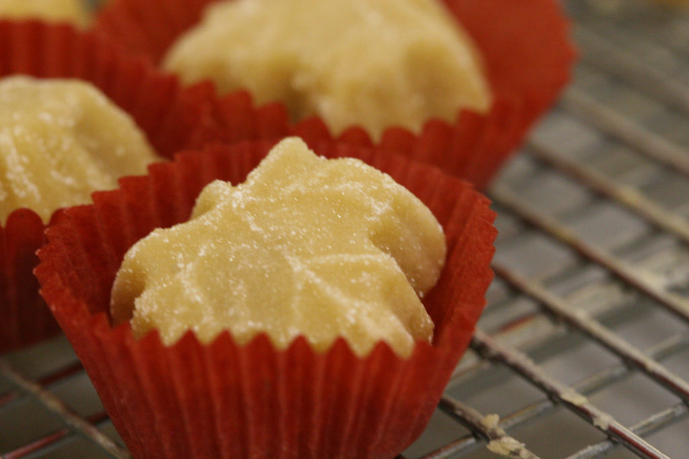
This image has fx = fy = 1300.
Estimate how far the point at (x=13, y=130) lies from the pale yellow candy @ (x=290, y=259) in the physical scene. 38 millimetres
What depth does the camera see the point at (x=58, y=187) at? 140 millimetres
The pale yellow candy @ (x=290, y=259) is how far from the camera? 120 millimetres
